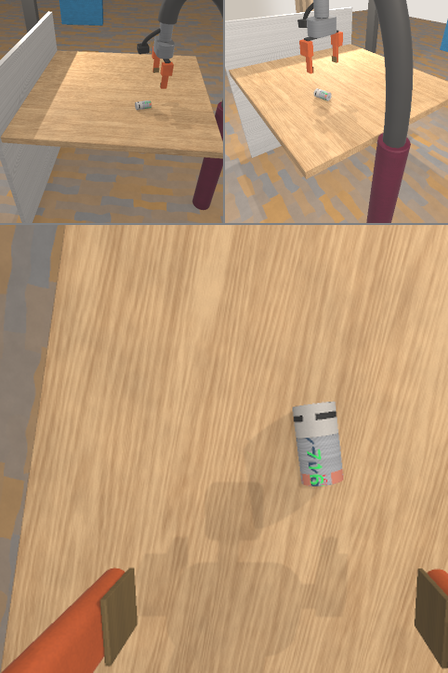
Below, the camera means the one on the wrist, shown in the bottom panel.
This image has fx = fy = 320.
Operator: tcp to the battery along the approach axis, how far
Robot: 12.0 centimeters
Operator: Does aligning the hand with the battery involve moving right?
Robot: yes
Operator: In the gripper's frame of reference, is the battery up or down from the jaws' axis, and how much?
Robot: 4.3 centimeters up
